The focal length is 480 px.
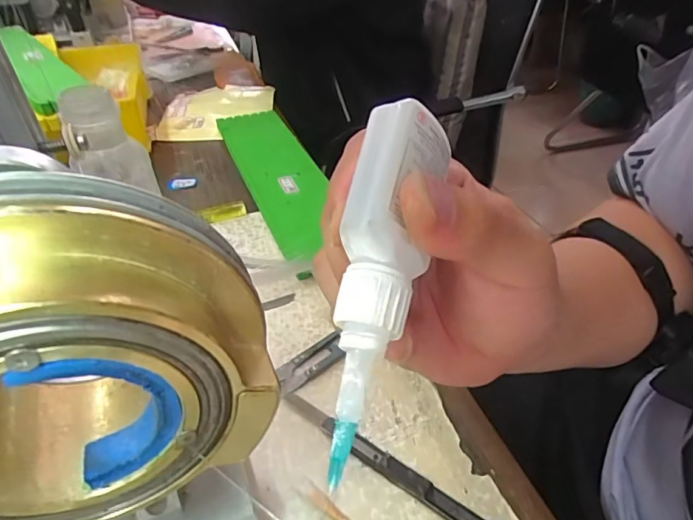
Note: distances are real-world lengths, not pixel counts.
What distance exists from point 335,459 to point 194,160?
0.519m

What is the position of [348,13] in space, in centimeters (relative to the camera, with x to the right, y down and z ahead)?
(0.5, -39.3, 77.3)

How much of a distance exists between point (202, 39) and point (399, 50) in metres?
0.363

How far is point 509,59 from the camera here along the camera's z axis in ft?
7.387

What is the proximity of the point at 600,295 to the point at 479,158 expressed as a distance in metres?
0.742

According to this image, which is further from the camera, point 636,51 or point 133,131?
point 636,51

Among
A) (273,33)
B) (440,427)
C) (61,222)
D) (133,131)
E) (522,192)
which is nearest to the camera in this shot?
(61,222)

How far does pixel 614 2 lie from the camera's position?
151.5cm

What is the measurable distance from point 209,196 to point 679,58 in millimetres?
1478

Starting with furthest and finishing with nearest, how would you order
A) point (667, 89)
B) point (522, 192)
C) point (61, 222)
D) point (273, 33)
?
1. point (522, 192)
2. point (667, 89)
3. point (273, 33)
4. point (61, 222)

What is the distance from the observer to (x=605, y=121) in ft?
6.532

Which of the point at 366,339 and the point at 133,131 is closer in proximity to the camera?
the point at 366,339

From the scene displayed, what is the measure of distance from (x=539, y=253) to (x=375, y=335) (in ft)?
0.215

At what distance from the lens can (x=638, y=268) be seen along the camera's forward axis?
11.21 inches

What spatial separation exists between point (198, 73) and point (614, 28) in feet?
4.613

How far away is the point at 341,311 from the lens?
0.465 ft

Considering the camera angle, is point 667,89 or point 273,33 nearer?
point 273,33

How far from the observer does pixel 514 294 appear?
0.165 metres

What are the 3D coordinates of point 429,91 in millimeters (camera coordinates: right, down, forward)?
(165, -332, 940)

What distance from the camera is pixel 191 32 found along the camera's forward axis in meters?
0.956

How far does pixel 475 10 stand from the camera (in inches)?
34.42

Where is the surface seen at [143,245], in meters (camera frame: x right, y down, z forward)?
(-0.056, -0.004, 0.136)

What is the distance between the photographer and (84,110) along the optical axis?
0.354 metres
